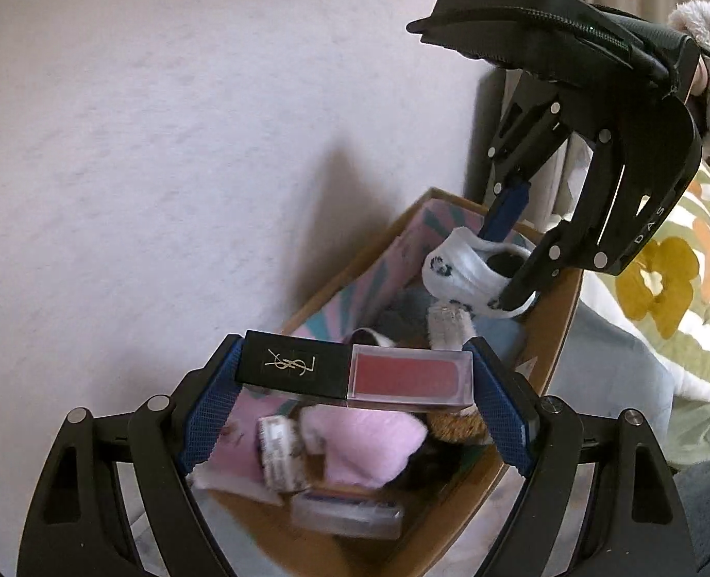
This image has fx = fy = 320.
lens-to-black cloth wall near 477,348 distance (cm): Not in this picture.
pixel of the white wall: 149,146
